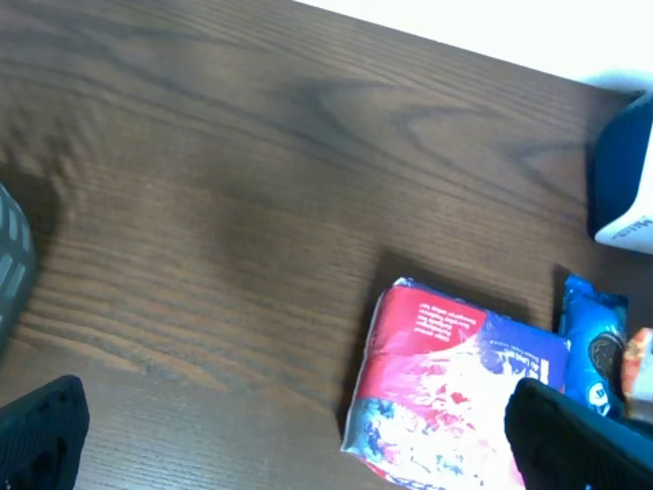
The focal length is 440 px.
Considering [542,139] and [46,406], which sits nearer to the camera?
[46,406]

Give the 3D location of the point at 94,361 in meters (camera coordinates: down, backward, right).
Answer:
(0.081, -0.294, -0.161)

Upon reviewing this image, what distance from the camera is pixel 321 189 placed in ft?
1.209

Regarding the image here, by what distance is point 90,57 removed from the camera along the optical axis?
35.6 cm

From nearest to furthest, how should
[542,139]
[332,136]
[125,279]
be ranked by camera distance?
[125,279] < [332,136] < [542,139]

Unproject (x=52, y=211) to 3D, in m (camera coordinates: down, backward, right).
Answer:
(-0.025, -0.315, -0.205)

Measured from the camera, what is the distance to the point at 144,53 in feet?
1.207

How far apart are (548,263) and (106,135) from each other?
387 mm

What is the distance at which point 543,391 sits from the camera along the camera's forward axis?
0.289ft

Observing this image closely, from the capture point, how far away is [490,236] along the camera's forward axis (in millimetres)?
392

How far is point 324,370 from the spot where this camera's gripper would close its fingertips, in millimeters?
241

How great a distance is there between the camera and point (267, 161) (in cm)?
36.5

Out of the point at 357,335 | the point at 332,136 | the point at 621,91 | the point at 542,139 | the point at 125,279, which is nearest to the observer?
the point at 125,279

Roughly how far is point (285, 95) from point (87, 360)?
10.36 inches

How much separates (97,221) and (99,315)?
0.071 m

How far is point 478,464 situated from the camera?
272mm

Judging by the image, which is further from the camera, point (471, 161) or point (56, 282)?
point (471, 161)

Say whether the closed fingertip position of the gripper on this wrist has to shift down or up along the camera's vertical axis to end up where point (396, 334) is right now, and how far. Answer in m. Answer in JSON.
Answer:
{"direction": "down", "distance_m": 0.024}

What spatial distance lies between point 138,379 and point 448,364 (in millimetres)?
209

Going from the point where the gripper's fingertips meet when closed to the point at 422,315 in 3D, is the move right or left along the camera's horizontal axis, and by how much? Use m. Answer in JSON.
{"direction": "right", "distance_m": 0.070}

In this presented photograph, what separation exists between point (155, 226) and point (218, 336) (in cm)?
9.7

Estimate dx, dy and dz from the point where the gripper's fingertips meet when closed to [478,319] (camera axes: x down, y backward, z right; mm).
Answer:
(15, -206, 108)

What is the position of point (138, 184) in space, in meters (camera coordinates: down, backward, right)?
(-0.047, -0.335, -0.147)

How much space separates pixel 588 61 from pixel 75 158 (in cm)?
46.9

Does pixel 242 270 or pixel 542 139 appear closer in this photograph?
pixel 242 270

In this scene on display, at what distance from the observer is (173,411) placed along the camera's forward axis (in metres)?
0.297

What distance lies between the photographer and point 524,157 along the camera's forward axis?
423 mm
